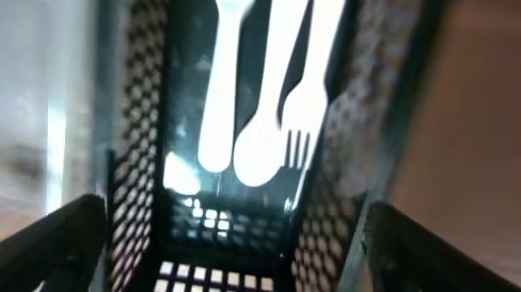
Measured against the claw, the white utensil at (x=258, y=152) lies right.
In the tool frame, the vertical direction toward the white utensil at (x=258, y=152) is down.
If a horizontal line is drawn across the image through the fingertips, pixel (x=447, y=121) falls above it.
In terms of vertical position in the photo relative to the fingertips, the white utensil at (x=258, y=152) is further up.
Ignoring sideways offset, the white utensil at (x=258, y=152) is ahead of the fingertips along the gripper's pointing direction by 12.0 cm.
